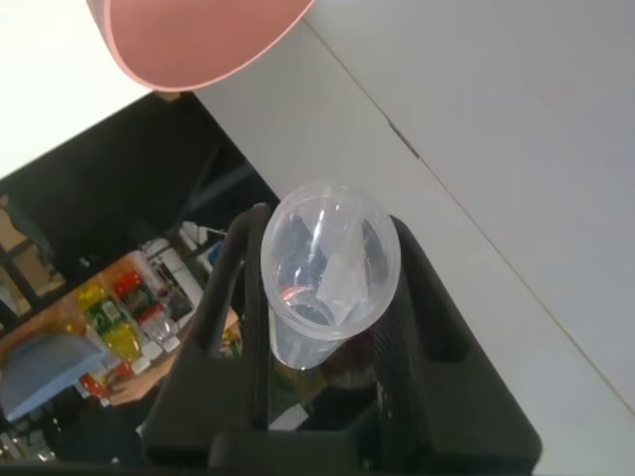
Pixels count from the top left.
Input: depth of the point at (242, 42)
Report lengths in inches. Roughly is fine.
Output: 11 inches
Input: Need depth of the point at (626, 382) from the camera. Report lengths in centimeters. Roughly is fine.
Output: 38 centimeters
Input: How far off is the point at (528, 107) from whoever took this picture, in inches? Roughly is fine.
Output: 12 inches
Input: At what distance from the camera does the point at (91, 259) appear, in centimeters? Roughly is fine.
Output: 73 centimeters
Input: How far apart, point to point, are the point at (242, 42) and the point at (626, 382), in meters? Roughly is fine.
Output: 0.41 meters
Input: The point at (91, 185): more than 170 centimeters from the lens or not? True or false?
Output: false
